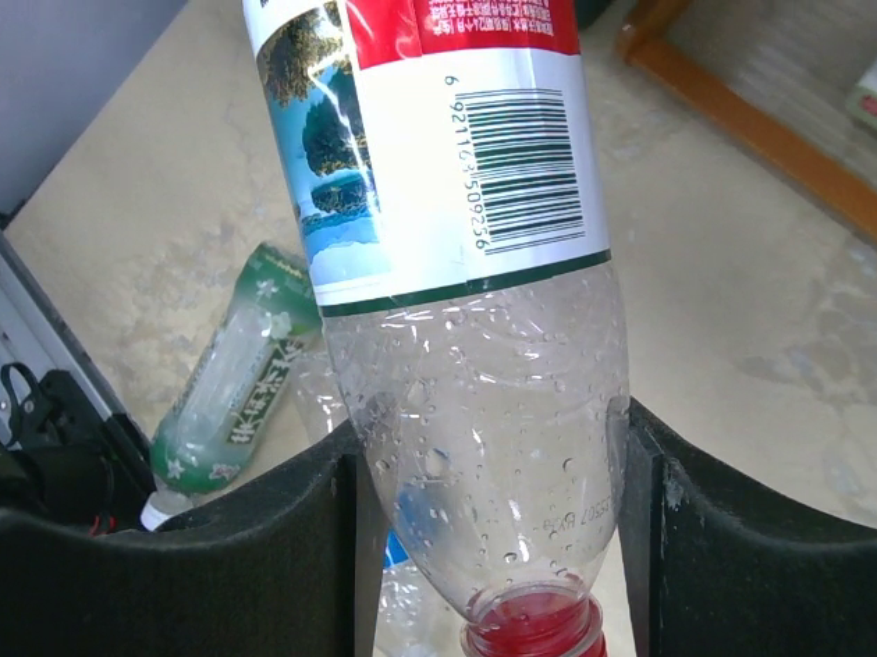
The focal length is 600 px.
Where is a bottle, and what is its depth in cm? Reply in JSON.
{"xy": [428, 98], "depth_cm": 8.9}
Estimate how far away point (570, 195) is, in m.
0.101
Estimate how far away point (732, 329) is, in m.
0.375
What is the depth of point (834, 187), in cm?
34.7
